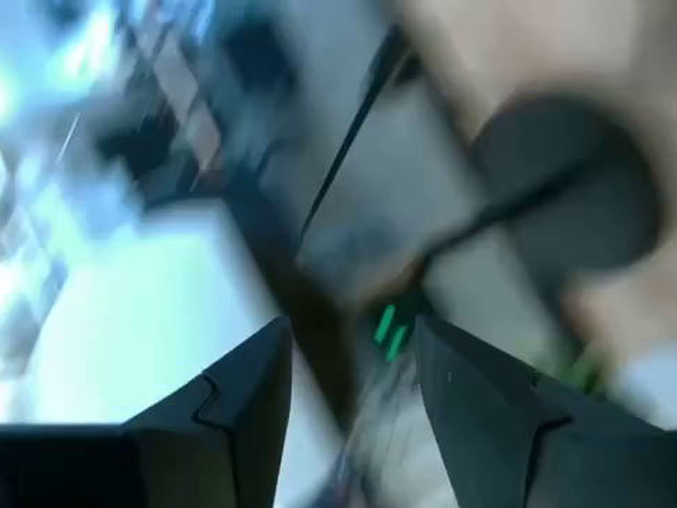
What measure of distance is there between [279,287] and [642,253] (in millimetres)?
243

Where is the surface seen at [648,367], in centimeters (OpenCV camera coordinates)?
(20.5, 7.6, 31.1)

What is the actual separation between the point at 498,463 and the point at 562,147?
0.974 ft

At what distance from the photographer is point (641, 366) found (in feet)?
1.02

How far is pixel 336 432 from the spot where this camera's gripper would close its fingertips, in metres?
0.16

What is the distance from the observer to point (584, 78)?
30.7cm

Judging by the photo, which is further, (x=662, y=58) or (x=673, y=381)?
(x=673, y=381)

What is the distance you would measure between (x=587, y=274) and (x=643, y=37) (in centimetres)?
16.1

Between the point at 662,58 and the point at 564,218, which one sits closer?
the point at 662,58

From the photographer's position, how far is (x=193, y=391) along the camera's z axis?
0.07 meters

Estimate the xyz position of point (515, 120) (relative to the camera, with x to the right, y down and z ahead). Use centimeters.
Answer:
(13.0, -9.9, 34.5)

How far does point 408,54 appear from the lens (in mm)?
442

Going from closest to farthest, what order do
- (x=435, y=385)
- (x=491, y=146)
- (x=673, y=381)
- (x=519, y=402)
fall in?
(x=519, y=402)
(x=435, y=385)
(x=673, y=381)
(x=491, y=146)

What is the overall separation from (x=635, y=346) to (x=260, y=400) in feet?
1.31

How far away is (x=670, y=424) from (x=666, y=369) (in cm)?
4.1

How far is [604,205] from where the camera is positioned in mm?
306

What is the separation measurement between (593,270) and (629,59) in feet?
0.47

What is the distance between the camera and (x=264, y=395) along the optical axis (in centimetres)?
7.3

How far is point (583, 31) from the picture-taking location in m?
0.29

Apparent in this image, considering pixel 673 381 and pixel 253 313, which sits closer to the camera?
pixel 253 313

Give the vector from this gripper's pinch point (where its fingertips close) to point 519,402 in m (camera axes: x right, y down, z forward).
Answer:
(0.021, 0.001, -0.044)

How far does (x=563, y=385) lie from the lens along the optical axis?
0.07m

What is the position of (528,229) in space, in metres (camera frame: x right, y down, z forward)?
(0.157, -0.020, 0.387)

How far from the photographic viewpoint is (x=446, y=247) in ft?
1.07

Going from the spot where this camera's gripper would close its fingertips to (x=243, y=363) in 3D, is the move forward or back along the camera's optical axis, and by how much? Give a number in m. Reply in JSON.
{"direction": "back", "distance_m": 0.031}

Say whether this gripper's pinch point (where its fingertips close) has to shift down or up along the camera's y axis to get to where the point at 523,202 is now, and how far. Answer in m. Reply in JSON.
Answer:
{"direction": "up", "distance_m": 0.058}

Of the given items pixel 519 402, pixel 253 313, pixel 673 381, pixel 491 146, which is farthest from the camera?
pixel 491 146
